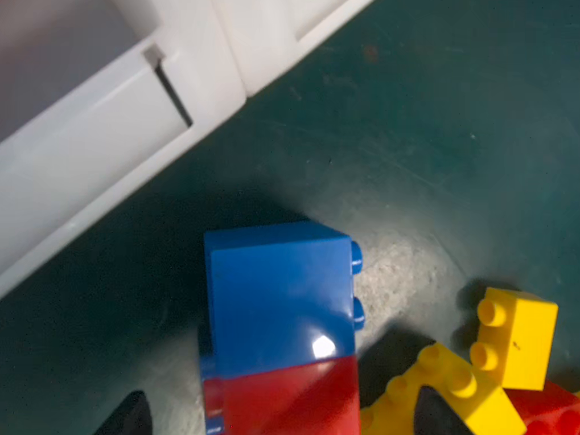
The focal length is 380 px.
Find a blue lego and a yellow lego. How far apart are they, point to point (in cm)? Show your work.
Blue lego: pixel (286, 313), depth ≈ 10.3 cm
Yellow lego: pixel (510, 353), depth ≈ 14.0 cm
Gap across the image ≈ 8.7 cm
Depth gap = 14.0 − 10.3 = 3.7 cm
Total distance = √(gap across the image² + depth gap²) = √(8.7² + 3.7²) = 9.5 cm
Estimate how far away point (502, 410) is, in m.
0.12
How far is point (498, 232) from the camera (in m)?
0.15
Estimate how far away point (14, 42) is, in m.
0.11
